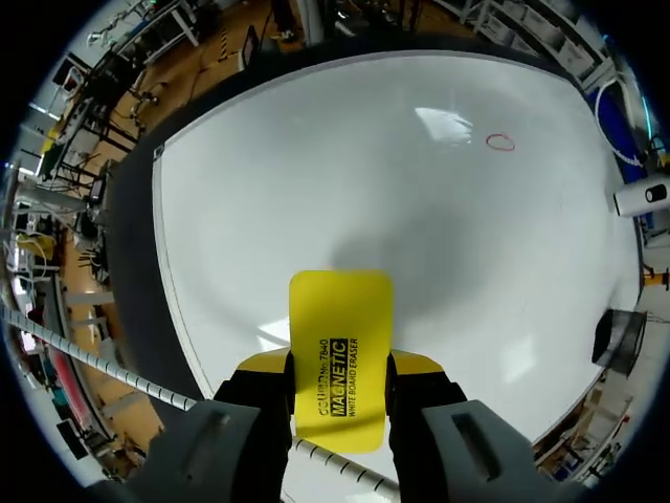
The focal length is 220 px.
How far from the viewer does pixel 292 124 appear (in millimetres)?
178

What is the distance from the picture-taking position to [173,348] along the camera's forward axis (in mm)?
173

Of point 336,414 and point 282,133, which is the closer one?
point 336,414

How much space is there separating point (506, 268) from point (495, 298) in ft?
0.093

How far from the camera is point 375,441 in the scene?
8.2 cm

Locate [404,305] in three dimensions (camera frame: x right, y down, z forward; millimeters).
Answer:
(49, 38, 162)

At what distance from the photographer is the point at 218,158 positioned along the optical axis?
0.181 meters

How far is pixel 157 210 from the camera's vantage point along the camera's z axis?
0.183 m

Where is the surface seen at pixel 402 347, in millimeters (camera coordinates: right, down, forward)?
(49, 72, 160)

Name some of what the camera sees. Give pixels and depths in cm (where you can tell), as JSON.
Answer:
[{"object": "eraser", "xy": [340, 351], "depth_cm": 8.9}, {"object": "holder", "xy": [612, 335]}]

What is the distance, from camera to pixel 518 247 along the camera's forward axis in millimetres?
158

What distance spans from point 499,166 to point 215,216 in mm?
278

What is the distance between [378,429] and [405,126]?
226 millimetres

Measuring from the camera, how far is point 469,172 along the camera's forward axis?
165 mm

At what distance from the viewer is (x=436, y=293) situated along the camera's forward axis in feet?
0.529

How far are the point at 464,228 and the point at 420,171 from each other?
0.061m

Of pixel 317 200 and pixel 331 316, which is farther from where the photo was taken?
pixel 317 200
